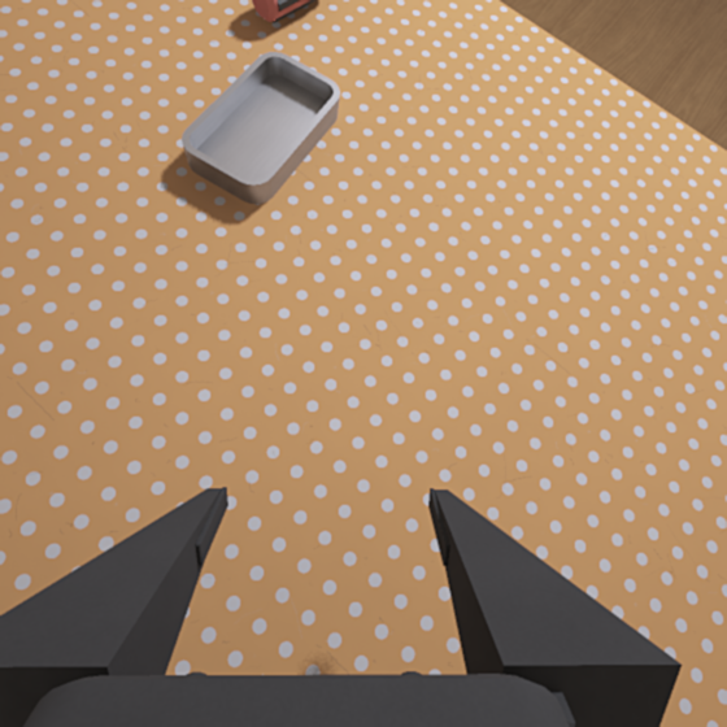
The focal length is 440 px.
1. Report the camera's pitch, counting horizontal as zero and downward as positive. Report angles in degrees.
70 degrees
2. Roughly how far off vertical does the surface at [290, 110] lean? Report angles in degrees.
90 degrees
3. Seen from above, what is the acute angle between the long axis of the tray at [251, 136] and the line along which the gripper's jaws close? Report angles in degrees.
61 degrees
